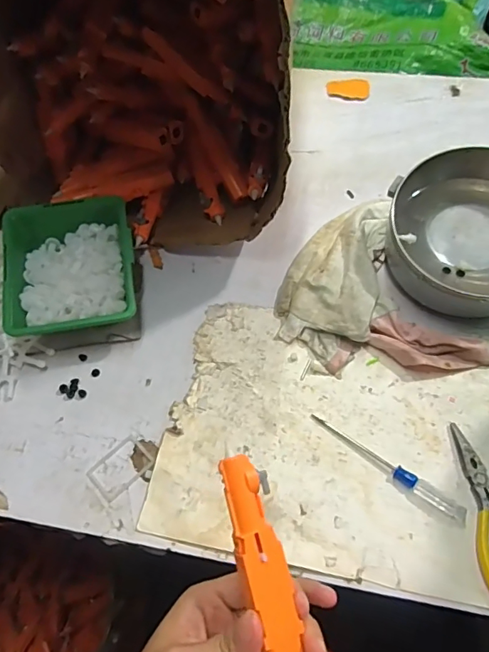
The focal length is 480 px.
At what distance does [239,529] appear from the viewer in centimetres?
25.4

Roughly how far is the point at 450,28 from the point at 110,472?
0.690 meters

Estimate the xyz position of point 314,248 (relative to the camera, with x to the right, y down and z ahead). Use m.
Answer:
(0.067, -0.074, 0.459)

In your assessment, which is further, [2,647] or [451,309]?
[2,647]

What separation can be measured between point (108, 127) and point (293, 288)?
0.253 meters

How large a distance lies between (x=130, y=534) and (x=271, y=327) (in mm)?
204

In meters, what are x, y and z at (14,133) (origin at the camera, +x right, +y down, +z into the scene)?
(-0.224, -0.187, 0.462)

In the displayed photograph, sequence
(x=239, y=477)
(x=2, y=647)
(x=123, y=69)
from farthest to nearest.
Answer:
(x=2, y=647), (x=123, y=69), (x=239, y=477)

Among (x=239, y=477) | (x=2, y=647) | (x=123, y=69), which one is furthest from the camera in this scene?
(x=2, y=647)

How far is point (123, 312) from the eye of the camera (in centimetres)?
40.6

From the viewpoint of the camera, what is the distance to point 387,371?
0.406 metres

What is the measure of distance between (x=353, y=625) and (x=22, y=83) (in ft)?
1.953

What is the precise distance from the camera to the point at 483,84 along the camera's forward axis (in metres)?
0.582

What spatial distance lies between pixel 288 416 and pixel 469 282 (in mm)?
194

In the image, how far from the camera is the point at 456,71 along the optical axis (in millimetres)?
629

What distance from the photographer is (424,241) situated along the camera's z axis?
1.389ft

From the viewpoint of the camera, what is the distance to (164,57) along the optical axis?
18.43 inches

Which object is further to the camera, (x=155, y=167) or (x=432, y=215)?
(x=155, y=167)

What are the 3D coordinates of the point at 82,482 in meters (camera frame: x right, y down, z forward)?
(-0.125, 0.121, 0.367)

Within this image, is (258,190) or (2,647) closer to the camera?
(258,190)

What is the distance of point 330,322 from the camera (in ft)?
1.351

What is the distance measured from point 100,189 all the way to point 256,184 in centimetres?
15.5

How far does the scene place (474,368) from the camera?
0.401 m
